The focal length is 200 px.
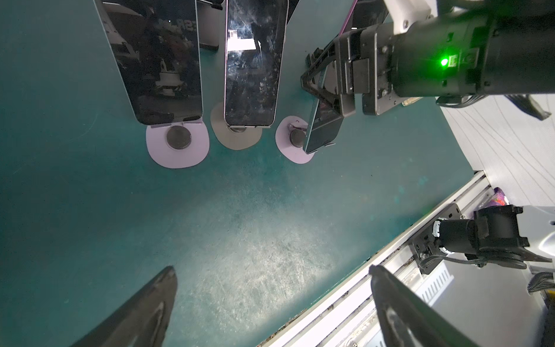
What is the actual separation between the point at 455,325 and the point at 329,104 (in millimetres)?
510

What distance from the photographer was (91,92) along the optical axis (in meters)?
0.26

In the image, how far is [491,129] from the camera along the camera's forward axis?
556mm

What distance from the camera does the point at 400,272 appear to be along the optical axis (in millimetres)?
400

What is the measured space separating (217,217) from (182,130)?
5.02 inches

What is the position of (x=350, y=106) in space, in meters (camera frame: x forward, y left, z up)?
(0.195, -0.071, 0.061)

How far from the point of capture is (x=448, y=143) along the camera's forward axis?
0.56m

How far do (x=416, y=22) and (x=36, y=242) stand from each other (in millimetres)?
414

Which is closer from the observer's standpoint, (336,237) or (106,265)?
(106,265)

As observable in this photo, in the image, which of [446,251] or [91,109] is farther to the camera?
[446,251]

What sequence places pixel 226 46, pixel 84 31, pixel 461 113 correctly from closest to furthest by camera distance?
pixel 226 46 < pixel 84 31 < pixel 461 113

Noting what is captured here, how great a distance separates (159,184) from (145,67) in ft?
0.47

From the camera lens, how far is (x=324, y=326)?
0.32m

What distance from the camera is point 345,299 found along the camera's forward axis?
34.1 cm

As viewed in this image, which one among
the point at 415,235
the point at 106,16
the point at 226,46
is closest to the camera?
the point at 106,16

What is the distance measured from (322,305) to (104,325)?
32.1cm

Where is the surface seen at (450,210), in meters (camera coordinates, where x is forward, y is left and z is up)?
(0.488, -0.414, -0.081)

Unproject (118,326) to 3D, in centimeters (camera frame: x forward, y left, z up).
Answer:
(6.1, 4.9, -4.4)

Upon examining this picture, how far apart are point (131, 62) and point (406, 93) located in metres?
0.24

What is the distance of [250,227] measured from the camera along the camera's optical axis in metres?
0.30

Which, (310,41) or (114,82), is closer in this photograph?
(114,82)

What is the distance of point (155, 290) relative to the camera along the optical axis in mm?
78

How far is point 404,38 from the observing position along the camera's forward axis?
157 mm
